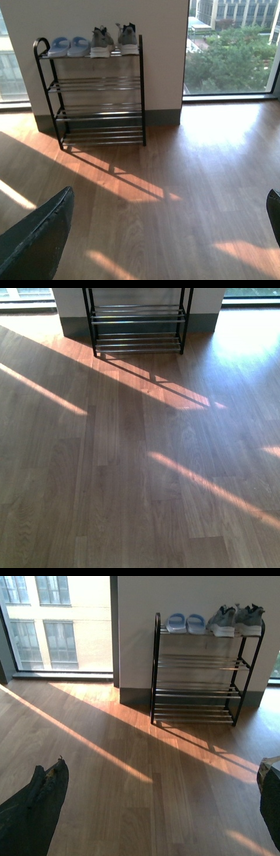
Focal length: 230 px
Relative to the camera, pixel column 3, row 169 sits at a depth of 1.20 metres.
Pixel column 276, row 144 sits 1.31 metres from the camera.
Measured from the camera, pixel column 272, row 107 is 1.71 metres away.
